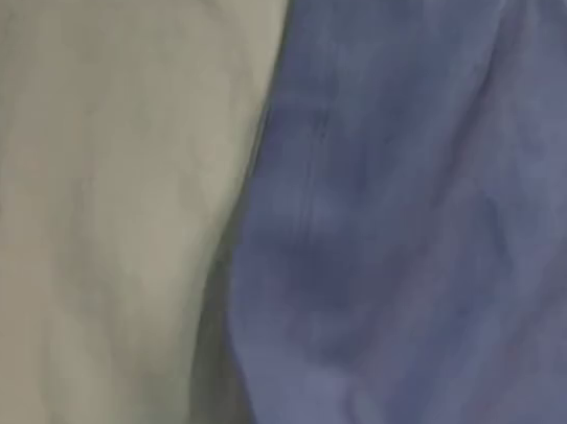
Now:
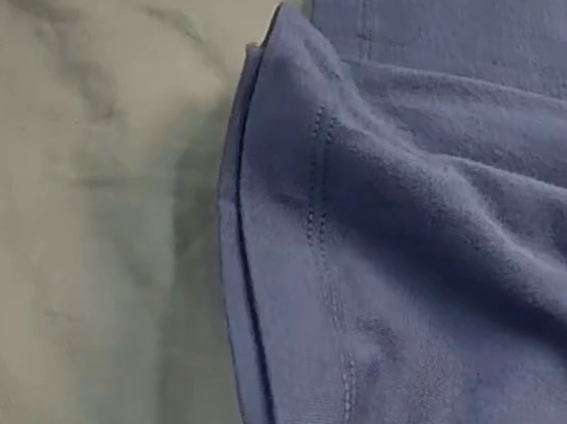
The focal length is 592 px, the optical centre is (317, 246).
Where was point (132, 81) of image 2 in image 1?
out of view
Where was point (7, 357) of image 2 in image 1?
[109, 46]
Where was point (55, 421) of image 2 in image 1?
[143, 74]
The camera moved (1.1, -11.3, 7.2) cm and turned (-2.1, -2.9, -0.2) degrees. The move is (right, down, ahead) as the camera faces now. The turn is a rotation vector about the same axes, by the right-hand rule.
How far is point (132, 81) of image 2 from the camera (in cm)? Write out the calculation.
Same point in image 1: out of view, so can't triangulate
Depth ≈ 17.8 cm
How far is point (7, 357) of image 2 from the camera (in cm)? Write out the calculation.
Same point in image 1: (109, 46)
Lens distortion: too large to triangulate
Depth ≈ 13.8 cm
